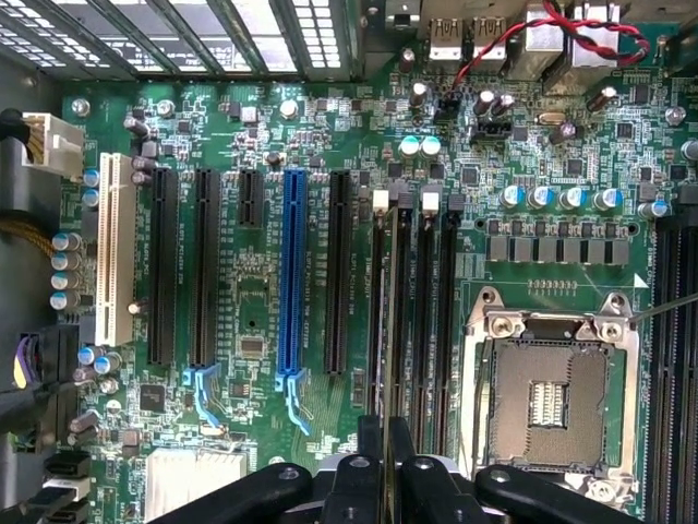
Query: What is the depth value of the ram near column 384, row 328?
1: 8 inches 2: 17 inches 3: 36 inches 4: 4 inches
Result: 1
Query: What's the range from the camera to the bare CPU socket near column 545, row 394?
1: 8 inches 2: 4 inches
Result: 1
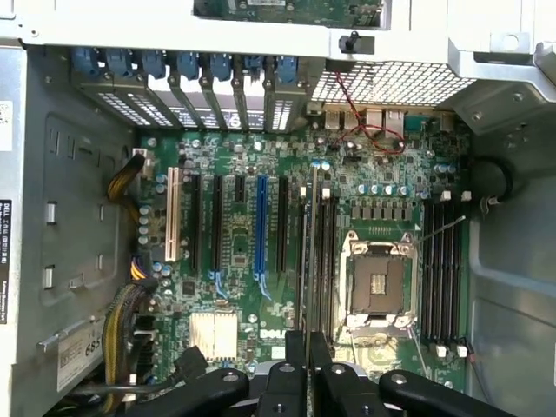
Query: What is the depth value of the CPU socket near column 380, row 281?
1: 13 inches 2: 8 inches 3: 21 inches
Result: 1
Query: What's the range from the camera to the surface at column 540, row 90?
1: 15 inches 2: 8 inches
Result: 2
